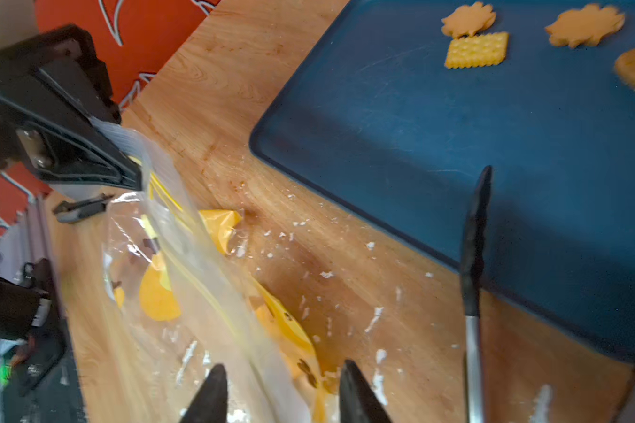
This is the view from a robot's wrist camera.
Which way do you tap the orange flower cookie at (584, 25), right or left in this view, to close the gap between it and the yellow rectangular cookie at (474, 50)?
left
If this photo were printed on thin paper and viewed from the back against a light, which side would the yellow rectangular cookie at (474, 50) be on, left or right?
left
